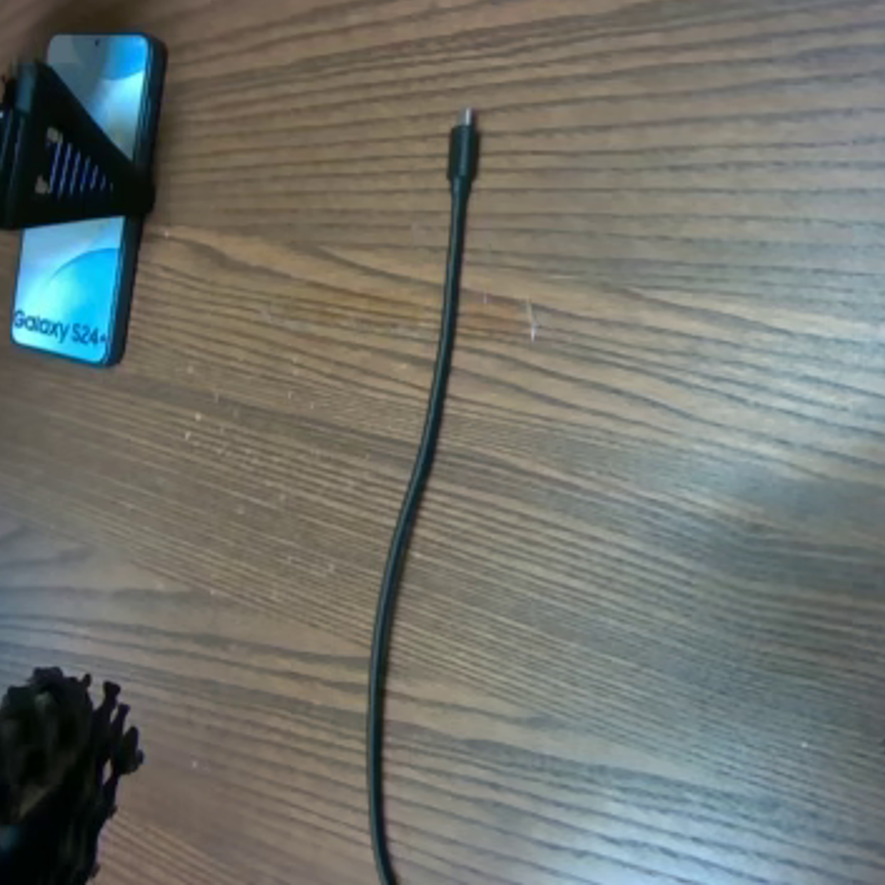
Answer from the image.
From the hand's current position, the phone is to the left.
The forward distance from the fingertips along the gripper's pointing direction to the phone is 0.315 m.
